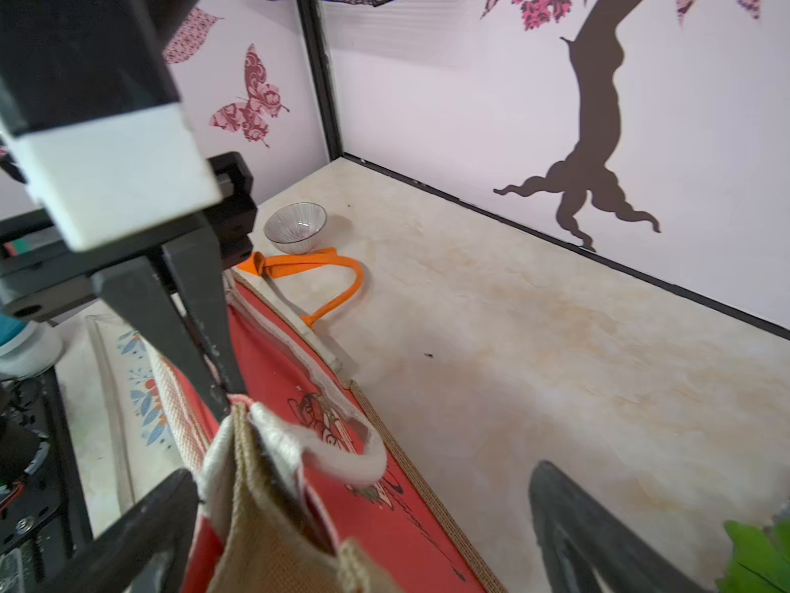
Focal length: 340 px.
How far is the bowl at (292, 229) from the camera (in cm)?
62.8
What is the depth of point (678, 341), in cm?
42.2
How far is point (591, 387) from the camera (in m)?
0.401
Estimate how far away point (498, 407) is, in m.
0.403
